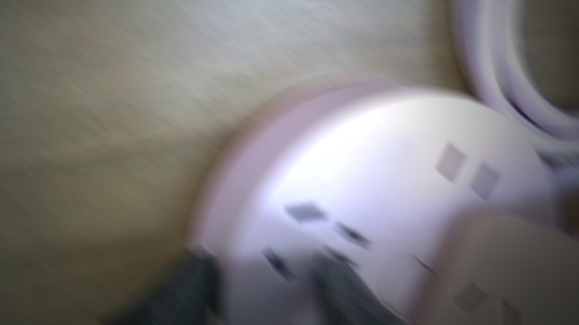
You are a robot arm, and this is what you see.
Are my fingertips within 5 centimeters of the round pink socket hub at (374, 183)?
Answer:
Yes
